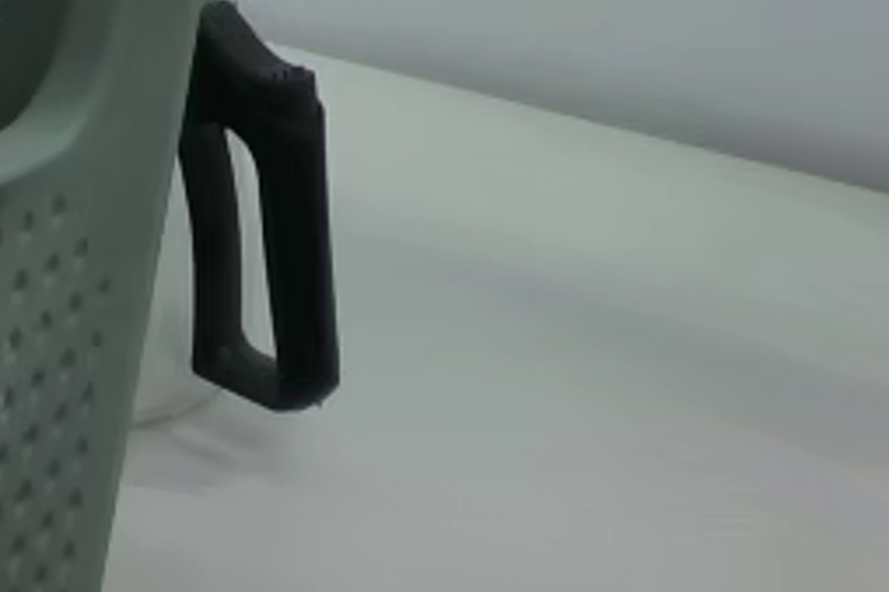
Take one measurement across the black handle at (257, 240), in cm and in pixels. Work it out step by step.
True size ≈ 10.4 cm
Edges: (244, 20), (268, 408)
Size in the image = √((268 - 244)² + (408 - 20)²) = 389 px
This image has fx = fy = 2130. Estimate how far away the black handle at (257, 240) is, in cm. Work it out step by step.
Depth = focal length · true size / size in the image = 2130 · 10.4 / 389 = 56.9 cm
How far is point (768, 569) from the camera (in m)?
0.567
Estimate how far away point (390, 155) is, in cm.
86.2
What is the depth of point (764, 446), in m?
0.643
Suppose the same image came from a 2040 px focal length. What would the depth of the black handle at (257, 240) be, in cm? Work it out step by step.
Depth = focal length · true size / size in the image = 2040 · 10.4 / 389 = 54.5 cm
